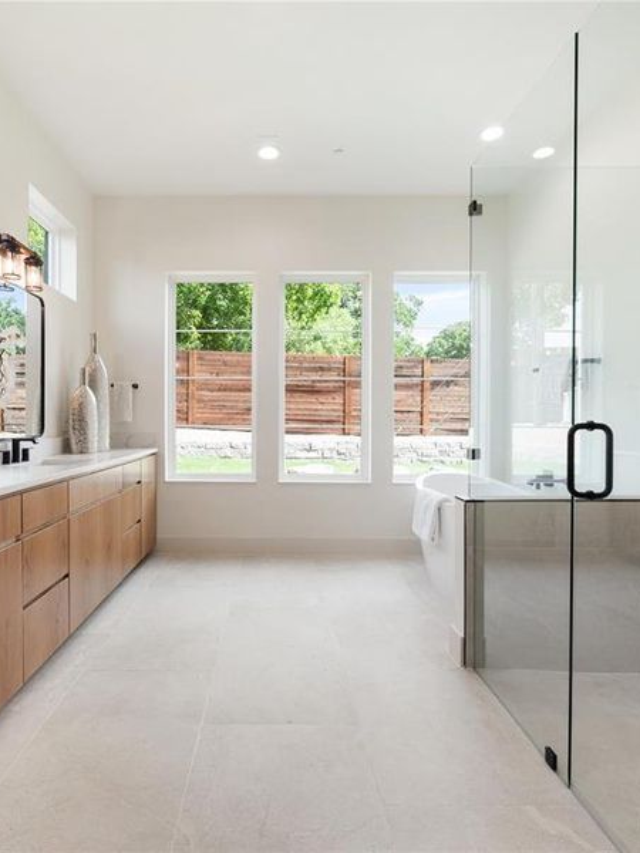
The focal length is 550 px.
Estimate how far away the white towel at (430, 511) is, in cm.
336.9
